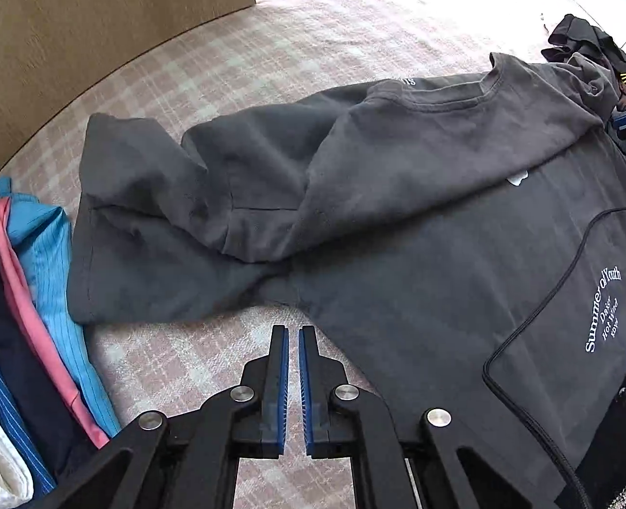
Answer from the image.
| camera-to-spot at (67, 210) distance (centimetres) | 23.1 |
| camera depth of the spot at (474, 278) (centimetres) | 23.1 |
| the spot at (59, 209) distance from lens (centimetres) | 21.3 |
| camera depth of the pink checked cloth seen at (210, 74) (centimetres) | 27.7 |
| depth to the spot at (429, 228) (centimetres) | 23.6 |
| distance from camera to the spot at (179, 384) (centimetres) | 20.6 |
